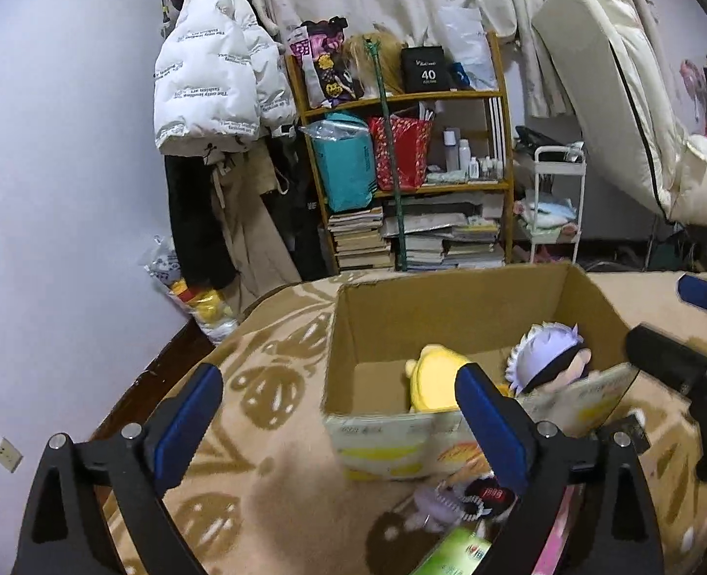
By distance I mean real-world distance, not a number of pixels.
Q: distance the spot at 438,64 and the spot at 132,243
Tell me briefly.
A: Around 1.190 m.
Q: Quick one: depth of the spot at 459,73? Tell me briefly.
A: I'd say 0.767 m.
Q: How far away does the spot at 438,64 sit from the point where this was shot? Tell me briefly.
A: That's 0.746 m.
